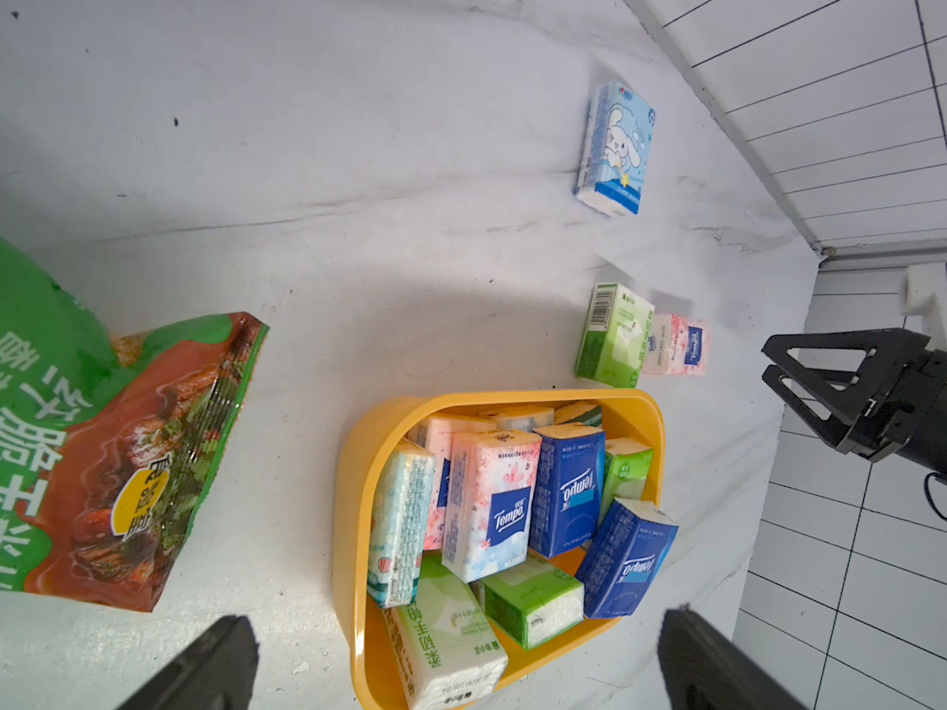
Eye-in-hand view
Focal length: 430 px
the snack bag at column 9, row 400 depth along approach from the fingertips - 0.04 m
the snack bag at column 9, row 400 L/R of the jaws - left
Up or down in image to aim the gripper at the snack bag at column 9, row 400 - up
